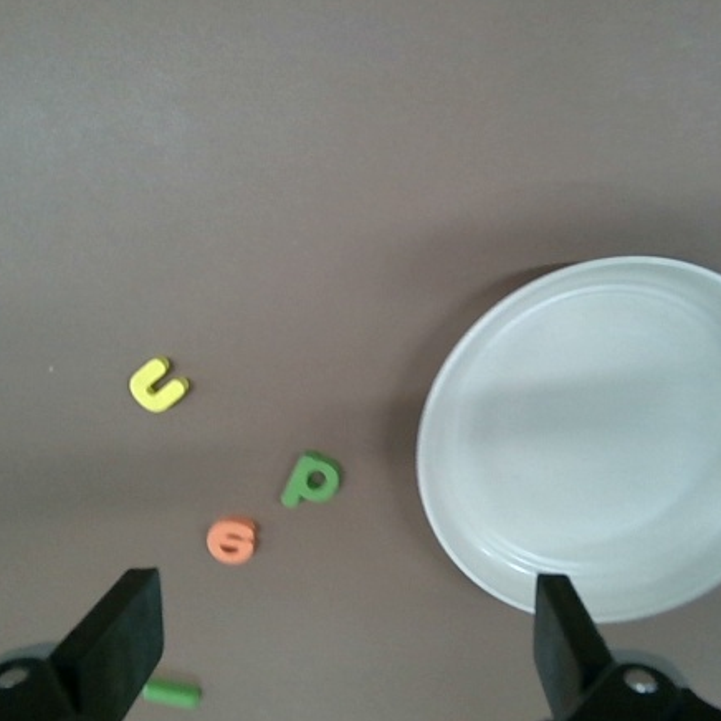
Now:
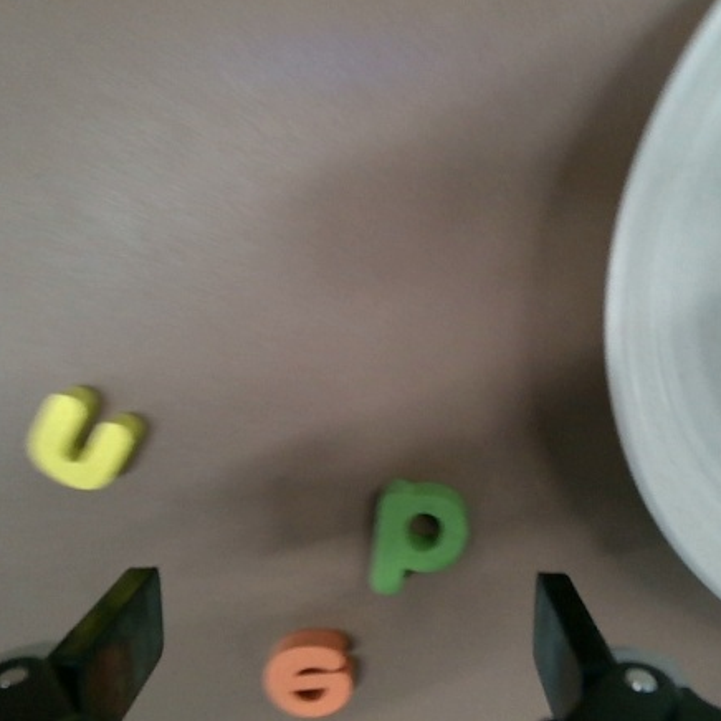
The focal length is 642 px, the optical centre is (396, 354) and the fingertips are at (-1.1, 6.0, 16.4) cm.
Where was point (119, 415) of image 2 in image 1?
[180, 376]
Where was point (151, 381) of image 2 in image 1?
[201, 364]
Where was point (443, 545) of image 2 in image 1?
[324, 490]
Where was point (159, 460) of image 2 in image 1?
[192, 405]
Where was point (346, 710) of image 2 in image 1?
[247, 563]
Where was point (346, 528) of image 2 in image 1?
[277, 467]
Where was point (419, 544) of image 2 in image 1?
[311, 486]
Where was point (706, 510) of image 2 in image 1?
[446, 504]
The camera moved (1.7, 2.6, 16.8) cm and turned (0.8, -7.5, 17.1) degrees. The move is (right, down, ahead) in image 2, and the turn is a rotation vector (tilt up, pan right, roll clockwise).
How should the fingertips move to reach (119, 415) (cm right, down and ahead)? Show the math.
Match in image 1: (180, 376)
Lens distortion: small
Corrected for the turn = (180, 376) rotated by (-0.8, 7.5, -17.1) degrees = (285, 432)
Disparity in x = 285 - 119 = 166 px
Pixels from centre = 285 - 396 = -111 px
Depth = (focal length * move right - pixels from centre * move ahead) / disparity = (642 * 1.7 - (-111) * 16.8) / 166 = (1091.4 - (-1864.8)) / 166 = 2956.2 / 166 = 17.8 cm
Right of the camera = (x - centre x) * depth / focal length = (119 - 396) * 17.8 / 642 = -7.7 cm
Down from the camera = (y - centre y) * depth / focal length = (415 - 354) * 17.8 / 642 = 1.7 cm
From the fingertips = (right, down, depth) - fingertips = (-7.7, 1.7, 17.8) - (-1.1, 6.0, 16.4) = (-6.6, -4.3, 1.4) cm
Between the fingers? no
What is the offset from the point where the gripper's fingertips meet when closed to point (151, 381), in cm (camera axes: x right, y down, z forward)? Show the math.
Match in image 1: (201, 364)
Lens distortion: small
Corrected for the turn = (201, 364) rotated by (-0.8, 7.5, -17.1) degrees = (301, 415)
Disparity in x = 301 - 151 = 150 px
Pixels from centre = 301 - 396 = -95 px
Depth = (focal length * move right - pixels from centre * move ahead) / disparity = (642 * 1.7 - (-95) * 16.8) / 150 = (1091.4 - (-1596)) / 150 = 2687.4 / 150 = 17.9 cm
Right of the camera = (x - centre x) * depth / focal length = (151 - 396) * 17.9 / 642 = -6.8 cm
Down from the camera = (y - centre y) * depth / focal length = (381 - 354) * 17.9 / 642 = 0.8 cm
From the fingertips = (right, down, depth) - fingertips = (-6.8, 0.8, 17.9) - (-1.1, 6.0, 16.4) = (-5.7, -5.2, 1.5) cm
Between the fingers? no
